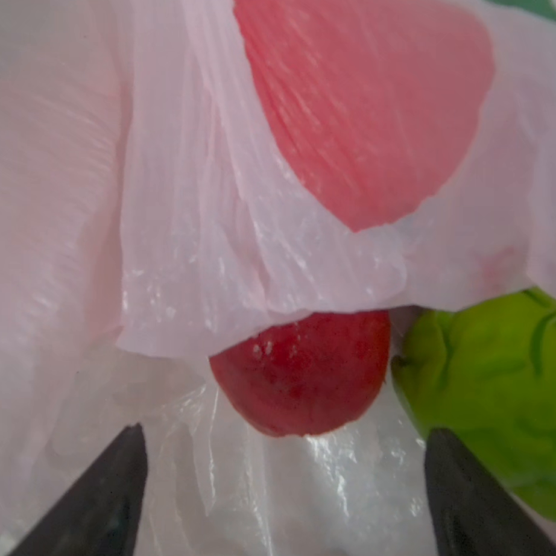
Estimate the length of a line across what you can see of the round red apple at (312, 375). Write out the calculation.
Real span ≈ 5.2 cm
Opposite edges: (230, 401), (389, 351)
Apparent span = √((389 − 230)² + (401 − 351)²) = 167 px
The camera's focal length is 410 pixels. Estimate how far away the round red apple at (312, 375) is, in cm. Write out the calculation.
Distance = focal length × real span ÷ apparent span = 410 × 5.2 ÷ 167 = 12.8 cm
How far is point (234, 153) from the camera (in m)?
0.081
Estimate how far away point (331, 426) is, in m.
0.127
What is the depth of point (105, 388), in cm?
16.7
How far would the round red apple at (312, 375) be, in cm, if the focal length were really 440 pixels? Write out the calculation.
Distance = focal length × real span ÷ apparent span = 440 × 5.2 ÷ 167 = 13.7 cm
